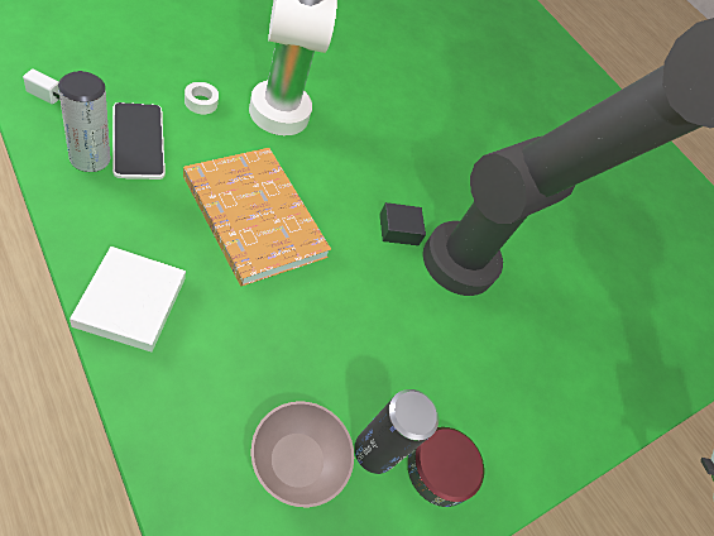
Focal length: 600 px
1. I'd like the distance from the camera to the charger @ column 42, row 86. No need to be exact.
830 mm
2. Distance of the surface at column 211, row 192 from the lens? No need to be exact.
823 mm
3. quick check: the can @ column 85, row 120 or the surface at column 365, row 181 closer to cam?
the can @ column 85, row 120
